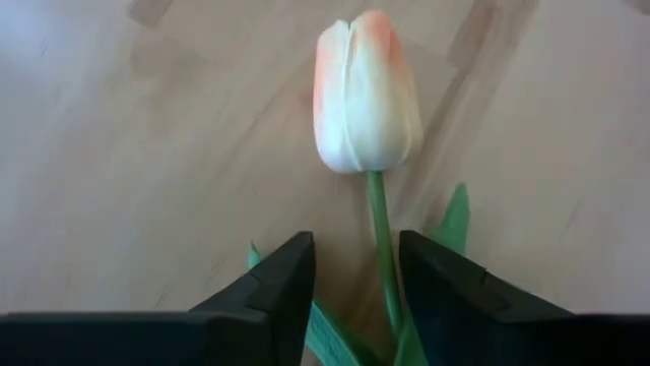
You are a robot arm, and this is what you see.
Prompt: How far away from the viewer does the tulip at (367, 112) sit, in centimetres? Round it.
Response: I'd say 8 cm.

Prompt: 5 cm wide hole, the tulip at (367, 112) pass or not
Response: Yes

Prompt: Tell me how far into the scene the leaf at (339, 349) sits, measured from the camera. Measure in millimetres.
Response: It's about 100 mm away.

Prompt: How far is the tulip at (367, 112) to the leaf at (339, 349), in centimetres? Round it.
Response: I'd say 7 cm.

